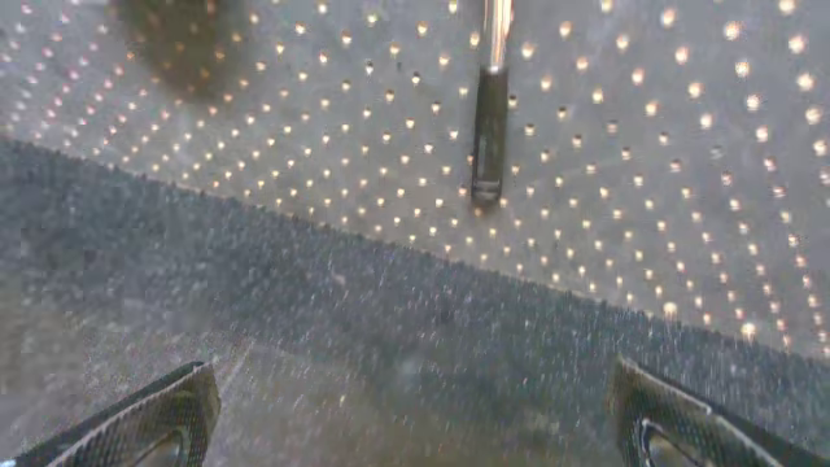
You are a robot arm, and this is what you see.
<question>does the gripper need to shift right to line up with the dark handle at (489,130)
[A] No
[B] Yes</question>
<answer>[B] Yes</answer>
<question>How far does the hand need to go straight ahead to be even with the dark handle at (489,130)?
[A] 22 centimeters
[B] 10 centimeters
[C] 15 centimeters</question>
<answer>[C] 15 centimeters</answer>
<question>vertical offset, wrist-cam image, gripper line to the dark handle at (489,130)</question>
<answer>2 centimeters up</answer>
